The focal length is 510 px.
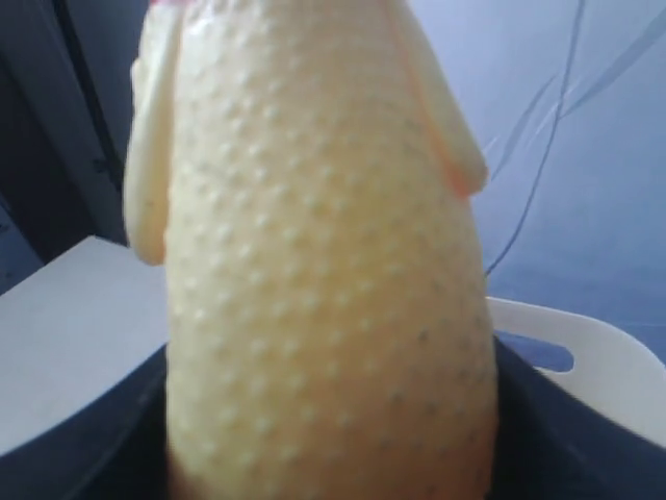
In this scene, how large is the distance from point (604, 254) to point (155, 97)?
49.7 centimetres

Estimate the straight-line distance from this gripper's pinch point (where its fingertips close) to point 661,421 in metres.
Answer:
0.234

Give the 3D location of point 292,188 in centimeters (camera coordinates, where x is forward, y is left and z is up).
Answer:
(7.2, 0.5, 0.6)

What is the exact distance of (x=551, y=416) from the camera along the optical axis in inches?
3.13

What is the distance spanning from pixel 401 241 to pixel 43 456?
57 millimetres

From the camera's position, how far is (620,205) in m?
0.453

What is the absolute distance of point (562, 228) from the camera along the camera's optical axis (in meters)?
0.498

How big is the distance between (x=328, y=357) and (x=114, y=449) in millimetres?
33

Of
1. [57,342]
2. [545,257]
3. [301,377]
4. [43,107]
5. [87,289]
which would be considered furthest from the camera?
[43,107]

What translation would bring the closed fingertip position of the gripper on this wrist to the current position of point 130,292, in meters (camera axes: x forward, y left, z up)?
(0.580, 0.273, -0.055)

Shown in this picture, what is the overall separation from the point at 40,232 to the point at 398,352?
101.0 centimetres

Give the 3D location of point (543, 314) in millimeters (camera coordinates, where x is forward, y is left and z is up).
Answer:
(332, -136, -55)

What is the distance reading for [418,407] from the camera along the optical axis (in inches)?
2.77

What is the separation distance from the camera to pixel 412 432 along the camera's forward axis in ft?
0.230

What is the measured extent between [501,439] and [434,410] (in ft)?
0.097

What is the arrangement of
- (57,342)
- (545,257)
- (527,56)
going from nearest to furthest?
1. (527,56)
2. (545,257)
3. (57,342)

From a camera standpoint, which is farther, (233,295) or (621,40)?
(621,40)

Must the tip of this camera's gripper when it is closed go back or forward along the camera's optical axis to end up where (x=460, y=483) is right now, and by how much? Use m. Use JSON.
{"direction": "back", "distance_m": 0.045}

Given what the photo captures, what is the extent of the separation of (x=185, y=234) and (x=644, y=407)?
30.0cm

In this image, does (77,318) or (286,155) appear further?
(77,318)

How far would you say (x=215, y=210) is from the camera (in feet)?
0.243

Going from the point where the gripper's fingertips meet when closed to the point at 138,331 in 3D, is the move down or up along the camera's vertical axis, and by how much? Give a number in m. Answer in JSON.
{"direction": "down", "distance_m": 0.094}

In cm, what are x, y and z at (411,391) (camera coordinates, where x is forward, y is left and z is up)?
(7.0, -1.1, -2.2)

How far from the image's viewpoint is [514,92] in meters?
0.453

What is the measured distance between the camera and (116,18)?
2.585ft

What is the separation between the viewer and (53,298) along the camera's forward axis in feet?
2.373

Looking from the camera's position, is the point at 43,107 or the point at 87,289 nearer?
the point at 87,289
